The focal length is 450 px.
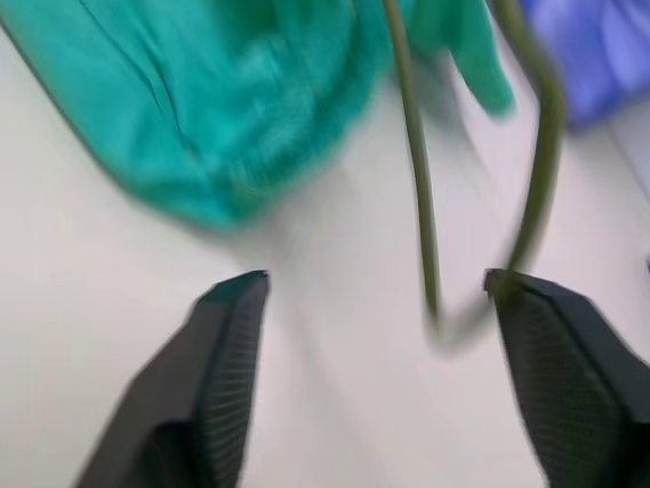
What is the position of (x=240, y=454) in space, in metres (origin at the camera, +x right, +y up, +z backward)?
(-0.014, -0.036, -0.076)

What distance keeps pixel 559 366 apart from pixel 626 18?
493mm

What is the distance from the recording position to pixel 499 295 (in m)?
0.096

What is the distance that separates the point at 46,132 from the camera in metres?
0.135

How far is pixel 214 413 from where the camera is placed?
0.064 metres

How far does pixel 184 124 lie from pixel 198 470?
0.120 metres

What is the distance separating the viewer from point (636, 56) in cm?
42.1

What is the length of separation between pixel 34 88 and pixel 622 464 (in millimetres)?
171

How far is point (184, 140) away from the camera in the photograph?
151 mm

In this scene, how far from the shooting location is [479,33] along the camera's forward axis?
0.260 m

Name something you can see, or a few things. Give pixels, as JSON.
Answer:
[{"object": "wire", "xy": [420, 173]}]

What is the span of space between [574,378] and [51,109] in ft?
0.507

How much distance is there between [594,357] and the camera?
2.55 inches

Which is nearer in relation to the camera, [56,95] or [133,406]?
[133,406]

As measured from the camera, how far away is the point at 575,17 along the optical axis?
435 millimetres

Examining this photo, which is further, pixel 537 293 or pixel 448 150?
pixel 448 150

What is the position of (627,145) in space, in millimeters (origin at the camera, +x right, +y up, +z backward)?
(404, 131, -585)

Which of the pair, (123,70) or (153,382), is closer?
(153,382)
